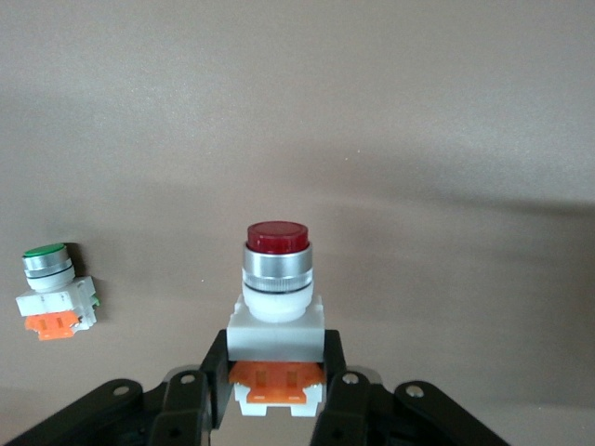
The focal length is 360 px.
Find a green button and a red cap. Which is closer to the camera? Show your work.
Green button: at (46, 250), depth ≈ 24.6 cm
Red cap: at (270, 237), depth ≈ 13.1 cm
Depths: 13.1 < 24.6
Closer to the camera: red cap
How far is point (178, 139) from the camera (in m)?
0.244
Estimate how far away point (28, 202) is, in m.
0.253
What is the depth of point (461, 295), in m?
0.276
